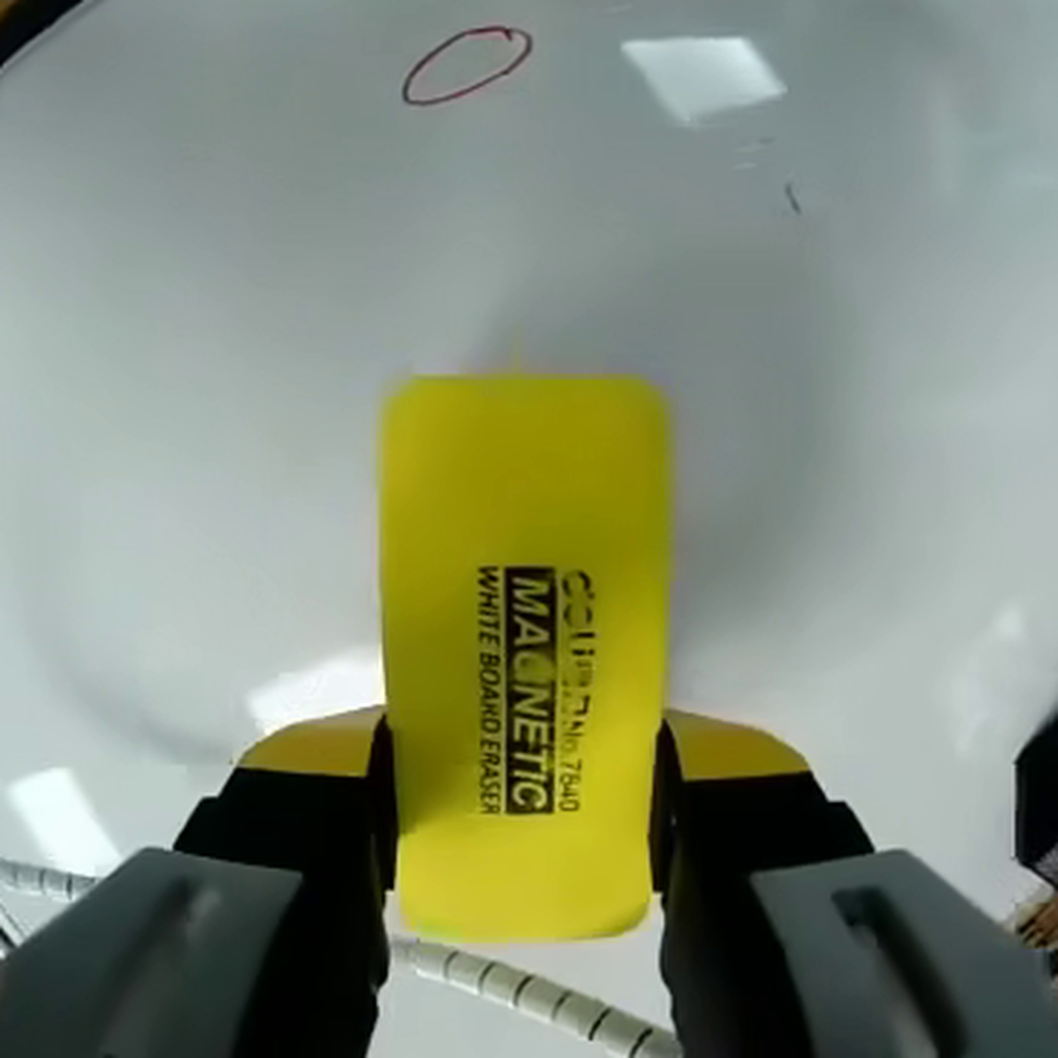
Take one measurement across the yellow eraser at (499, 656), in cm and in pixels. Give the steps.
Physical size ~ 4.4 cm
Opposite edges: (386, 656), (665, 656)
Size in the image = 665 - 386 = 279 px
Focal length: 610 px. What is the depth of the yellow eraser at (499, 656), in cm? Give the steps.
Depth = focal length * physical size / size in the image = 610 * 4.4 / 279 = 9.6 cm
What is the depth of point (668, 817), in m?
0.077
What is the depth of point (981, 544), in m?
0.157
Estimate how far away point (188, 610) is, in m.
0.155
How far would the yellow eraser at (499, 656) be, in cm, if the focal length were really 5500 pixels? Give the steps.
Depth = focal length * physical size / size in the image = 5500 * 4.4 / 279 = 86.7 cm
